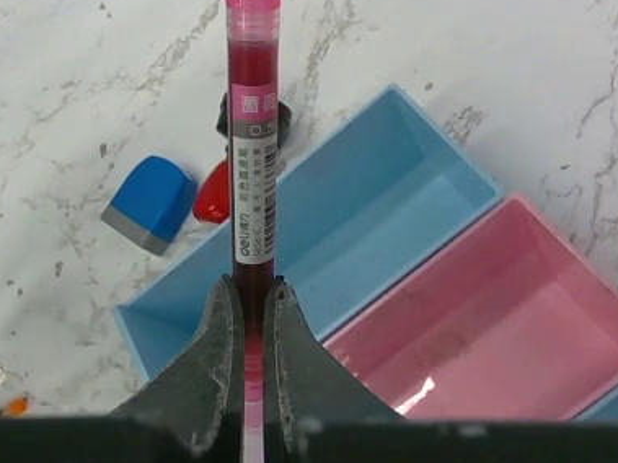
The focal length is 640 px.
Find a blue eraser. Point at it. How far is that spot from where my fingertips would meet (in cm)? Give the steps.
Where the fingertips would meet: pixel (259, 301), depth ≈ 14.9 cm
Blue eraser: pixel (149, 204), depth ≈ 37.8 cm
Forward = object depth − fingertip depth = 37.8 − 14.9 = 22.9 cm
Right of the fingertips ≈ -6.8 cm
Down from the fingertips ≈ -2.5 cm
Straight-line distance = √(forward² + right² + down²) = √(22.9² + (-6.8)² + (-2.5)²) = 24.0 cm
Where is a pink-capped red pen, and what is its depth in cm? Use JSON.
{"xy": [255, 145], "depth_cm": 11.7}
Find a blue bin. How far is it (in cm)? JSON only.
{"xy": [367, 209], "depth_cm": 34.1}
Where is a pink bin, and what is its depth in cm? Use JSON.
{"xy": [499, 326], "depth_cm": 29.4}
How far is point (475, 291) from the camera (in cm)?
30.0
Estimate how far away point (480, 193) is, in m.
0.274
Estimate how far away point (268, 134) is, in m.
0.117
